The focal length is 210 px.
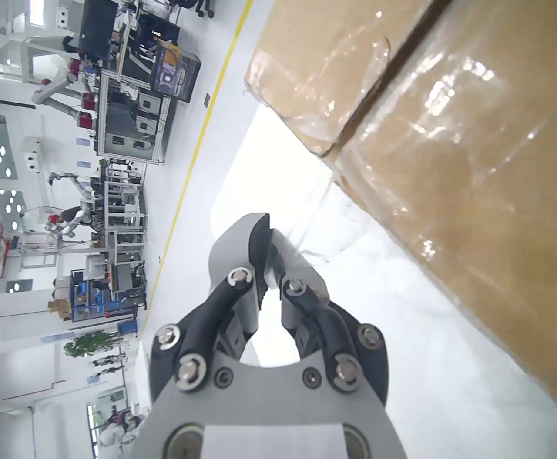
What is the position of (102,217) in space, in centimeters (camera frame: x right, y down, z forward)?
(-363.1, -31.1, 430.4)

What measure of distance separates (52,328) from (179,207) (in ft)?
14.040

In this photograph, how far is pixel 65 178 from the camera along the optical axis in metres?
4.438

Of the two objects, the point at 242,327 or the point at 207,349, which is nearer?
the point at 207,349

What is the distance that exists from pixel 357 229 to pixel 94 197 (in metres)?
5.614

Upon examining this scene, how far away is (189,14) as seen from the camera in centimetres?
251.6

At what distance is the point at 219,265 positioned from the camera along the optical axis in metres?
0.099

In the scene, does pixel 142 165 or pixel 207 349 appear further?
pixel 142 165

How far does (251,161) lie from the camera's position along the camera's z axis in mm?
424

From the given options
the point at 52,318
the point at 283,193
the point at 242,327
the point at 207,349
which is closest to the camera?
the point at 207,349

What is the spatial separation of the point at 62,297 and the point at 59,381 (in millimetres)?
2188

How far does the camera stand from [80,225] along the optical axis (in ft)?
14.481

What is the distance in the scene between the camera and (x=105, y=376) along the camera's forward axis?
4910 millimetres

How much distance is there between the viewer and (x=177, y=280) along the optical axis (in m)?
2.791

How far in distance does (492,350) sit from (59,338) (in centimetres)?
656.1

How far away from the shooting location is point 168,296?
3.146m

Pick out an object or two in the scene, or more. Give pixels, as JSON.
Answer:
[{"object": "tape strip", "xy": [311, 216]}]

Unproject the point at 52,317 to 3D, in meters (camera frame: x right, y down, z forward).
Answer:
(-4.604, 1.795, 4.008)
